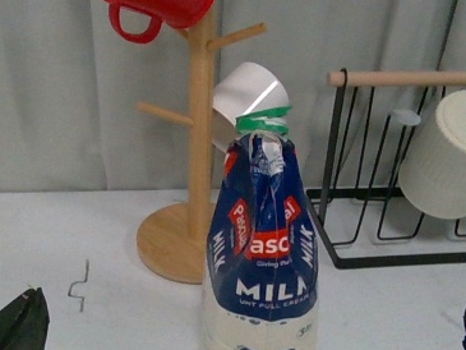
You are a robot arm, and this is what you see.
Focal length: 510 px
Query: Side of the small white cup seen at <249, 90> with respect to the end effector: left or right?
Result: Right.
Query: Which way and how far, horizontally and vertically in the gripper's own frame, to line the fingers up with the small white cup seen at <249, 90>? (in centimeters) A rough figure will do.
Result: Right: 4 centimetres, down: 9 centimetres.
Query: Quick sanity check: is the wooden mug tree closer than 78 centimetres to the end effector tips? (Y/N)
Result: Y.
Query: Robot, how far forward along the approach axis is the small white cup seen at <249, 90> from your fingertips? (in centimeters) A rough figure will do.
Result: 37 centimetres.
